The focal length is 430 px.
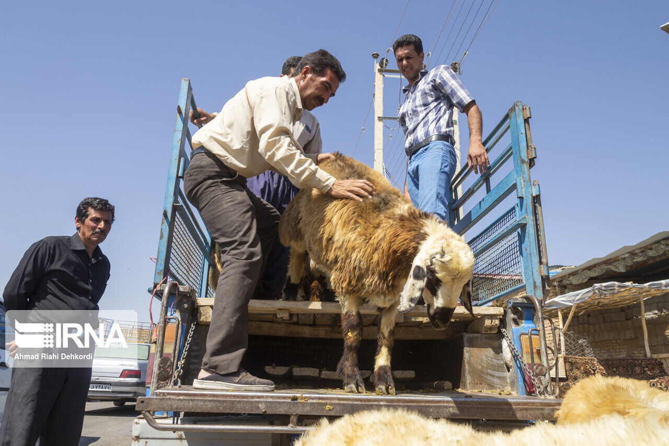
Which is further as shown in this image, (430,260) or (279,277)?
(279,277)

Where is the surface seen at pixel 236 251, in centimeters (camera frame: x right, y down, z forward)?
(-69, 20, 298)

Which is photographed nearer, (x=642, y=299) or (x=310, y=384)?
(x=310, y=384)

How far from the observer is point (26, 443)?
316cm

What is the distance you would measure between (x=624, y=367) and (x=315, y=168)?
36.2 ft

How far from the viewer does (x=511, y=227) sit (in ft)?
12.6

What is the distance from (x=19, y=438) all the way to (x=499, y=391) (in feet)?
12.0

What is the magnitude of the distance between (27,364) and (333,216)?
106 inches

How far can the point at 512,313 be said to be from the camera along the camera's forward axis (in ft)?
11.1

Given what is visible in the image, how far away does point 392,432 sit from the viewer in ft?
4.38

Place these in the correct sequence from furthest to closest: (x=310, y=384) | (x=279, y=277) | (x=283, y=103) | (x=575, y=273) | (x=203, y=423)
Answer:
(x=575, y=273)
(x=279, y=277)
(x=310, y=384)
(x=283, y=103)
(x=203, y=423)

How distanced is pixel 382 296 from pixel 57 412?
2807 millimetres

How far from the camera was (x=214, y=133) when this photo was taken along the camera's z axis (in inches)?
129

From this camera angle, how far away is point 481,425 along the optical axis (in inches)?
112

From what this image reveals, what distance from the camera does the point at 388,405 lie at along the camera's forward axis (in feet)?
7.91

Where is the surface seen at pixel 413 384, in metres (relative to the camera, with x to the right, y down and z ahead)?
(0.78, 1.59, 4.20)

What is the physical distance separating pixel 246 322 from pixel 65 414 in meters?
1.92

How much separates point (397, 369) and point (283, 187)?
7.78 feet

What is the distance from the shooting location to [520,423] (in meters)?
2.82

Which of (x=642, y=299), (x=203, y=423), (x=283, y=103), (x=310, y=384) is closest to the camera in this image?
(x=203, y=423)

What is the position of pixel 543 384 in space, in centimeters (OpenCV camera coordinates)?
(146, 113, 298)

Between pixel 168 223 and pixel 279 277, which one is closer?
pixel 168 223

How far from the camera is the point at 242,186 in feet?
11.1
